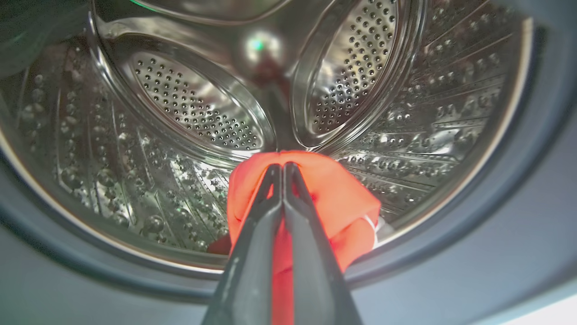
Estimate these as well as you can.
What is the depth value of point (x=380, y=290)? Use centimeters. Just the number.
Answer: 21.2
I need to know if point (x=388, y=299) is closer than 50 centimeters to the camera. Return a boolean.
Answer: True
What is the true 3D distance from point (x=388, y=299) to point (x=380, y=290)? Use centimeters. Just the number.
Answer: 1.0
